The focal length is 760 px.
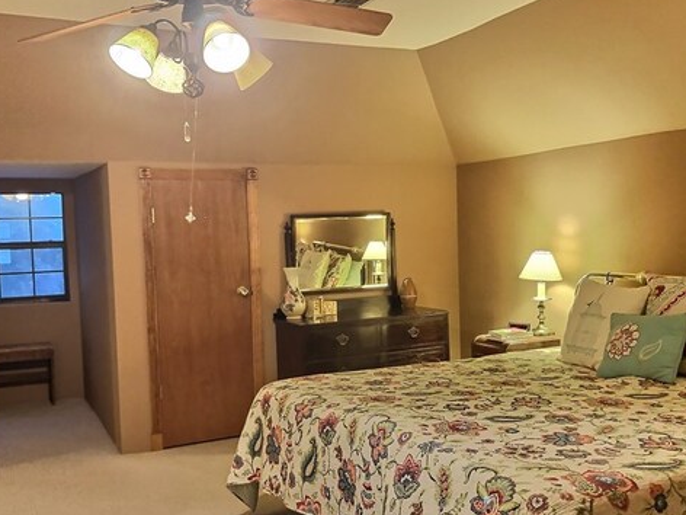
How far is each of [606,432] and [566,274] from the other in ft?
8.07

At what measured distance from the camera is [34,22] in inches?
154

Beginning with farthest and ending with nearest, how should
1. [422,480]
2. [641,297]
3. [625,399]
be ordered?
[641,297] → [625,399] → [422,480]

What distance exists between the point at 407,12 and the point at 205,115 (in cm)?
150

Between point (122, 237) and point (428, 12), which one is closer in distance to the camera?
point (428, 12)

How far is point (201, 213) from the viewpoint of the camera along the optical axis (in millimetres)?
5044

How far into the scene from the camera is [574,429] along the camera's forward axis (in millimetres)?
2644

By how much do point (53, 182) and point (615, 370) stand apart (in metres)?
4.87

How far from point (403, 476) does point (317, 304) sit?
105 inches

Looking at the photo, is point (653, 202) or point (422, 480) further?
point (653, 202)

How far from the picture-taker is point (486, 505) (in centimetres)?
215

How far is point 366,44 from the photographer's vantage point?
4667 mm

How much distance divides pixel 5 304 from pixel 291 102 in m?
3.16

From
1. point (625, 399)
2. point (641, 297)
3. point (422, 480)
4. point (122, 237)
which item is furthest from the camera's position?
point (122, 237)

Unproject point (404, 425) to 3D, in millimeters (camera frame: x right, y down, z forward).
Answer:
(223, 607, 2724)

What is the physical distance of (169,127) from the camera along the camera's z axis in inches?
187

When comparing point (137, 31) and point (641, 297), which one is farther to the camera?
point (641, 297)

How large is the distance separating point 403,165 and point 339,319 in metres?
1.35

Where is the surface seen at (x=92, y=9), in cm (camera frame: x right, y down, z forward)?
(-121, -119, 372)

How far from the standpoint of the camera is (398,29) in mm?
4304

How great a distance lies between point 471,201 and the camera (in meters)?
5.82

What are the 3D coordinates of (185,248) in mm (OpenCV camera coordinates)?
(-1034, -61, 5006)

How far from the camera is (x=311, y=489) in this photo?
3104 millimetres
